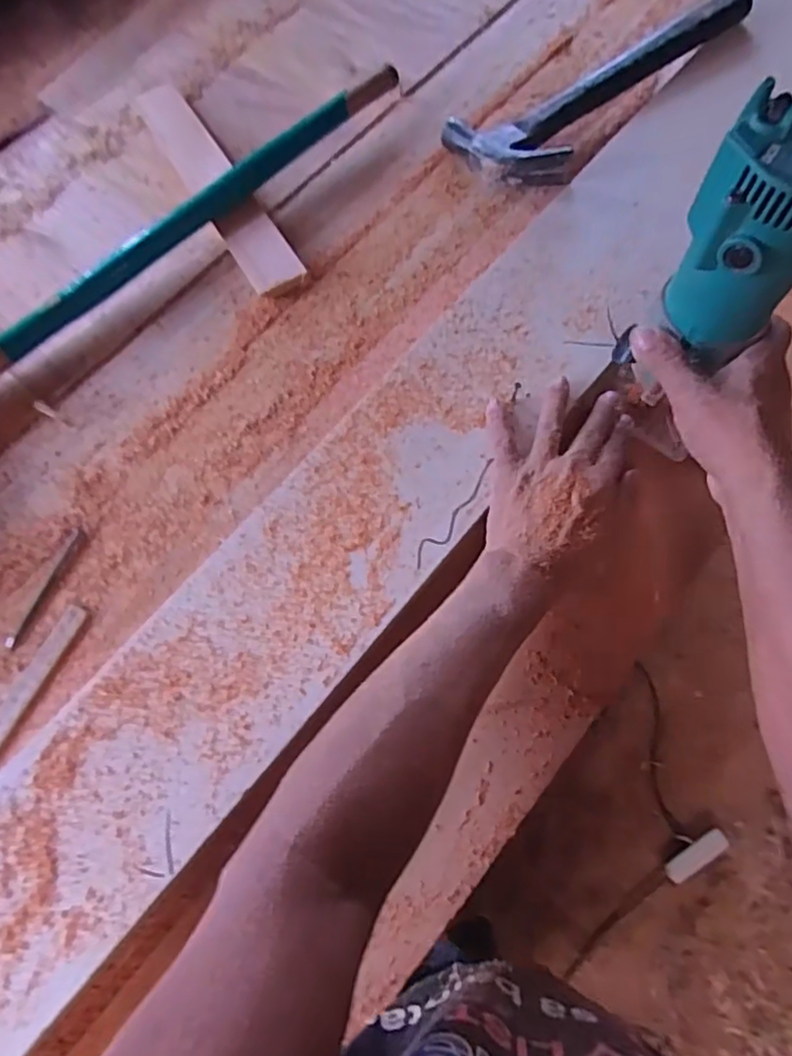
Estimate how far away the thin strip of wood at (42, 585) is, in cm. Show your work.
Endpoints: (82, 528), (4, 647)
Actual size ≈ 11.1 cm
Apparent size = √((82 − 4)² + (647 − 528)²) = 142 px
Focal length ≈ 610 px
Depth = focal length × actual size ÷ apparent size = 610 × 11.1 ÷ 142 = 47.7 cm
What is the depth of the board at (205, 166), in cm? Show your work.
Endpoints: (154, 88), (288, 289)
Actual size ≈ 24.3 cm
Apparent size = √((288 − 154)² + (289 − 88)²) = 242 px
Depth = focal length × actual size ÷ apparent size = 610 × 24.3 ÷ 242 = 61.3 cm
